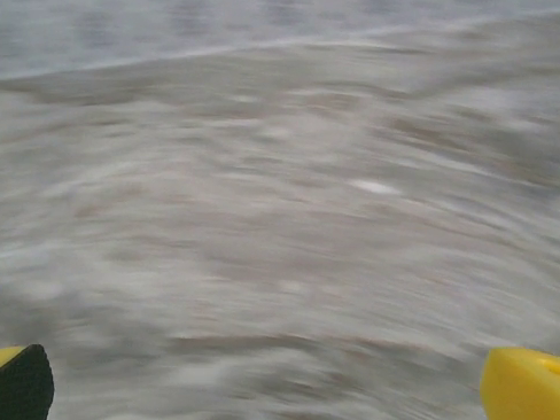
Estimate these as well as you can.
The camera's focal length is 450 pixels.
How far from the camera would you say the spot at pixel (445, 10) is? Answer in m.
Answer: 0.559 meters, roughly.
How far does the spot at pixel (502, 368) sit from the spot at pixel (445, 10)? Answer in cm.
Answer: The distance is about 56.9 centimeters.
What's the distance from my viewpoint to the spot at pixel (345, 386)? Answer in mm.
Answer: It's 260 millimeters away.
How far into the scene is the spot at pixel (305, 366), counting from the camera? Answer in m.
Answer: I'd say 0.269 meters.
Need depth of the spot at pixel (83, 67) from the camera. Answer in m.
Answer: Roughly 0.535 meters.
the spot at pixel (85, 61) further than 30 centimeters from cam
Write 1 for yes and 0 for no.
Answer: 1
